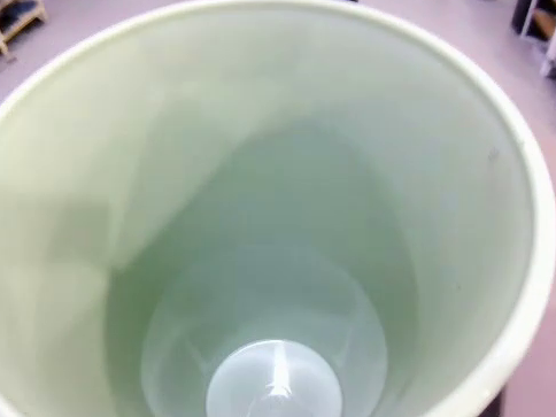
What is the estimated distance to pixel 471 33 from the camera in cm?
234.4

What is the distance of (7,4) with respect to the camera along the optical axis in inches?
92.95

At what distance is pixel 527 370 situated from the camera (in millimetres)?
253

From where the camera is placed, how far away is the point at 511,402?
9.40 inches

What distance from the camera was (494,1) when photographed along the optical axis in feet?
9.097

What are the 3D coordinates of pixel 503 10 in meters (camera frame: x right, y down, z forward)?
(1.750, -1.556, 2.662)

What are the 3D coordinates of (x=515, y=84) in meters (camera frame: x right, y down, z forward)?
(1.324, -0.711, 2.009)

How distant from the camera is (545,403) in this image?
23.6cm

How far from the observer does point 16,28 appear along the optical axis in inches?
93.49

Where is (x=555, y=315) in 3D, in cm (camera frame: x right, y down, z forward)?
(22.5, 8.1, 27.7)

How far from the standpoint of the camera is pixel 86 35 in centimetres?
235.5

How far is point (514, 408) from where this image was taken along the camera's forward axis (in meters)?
0.236
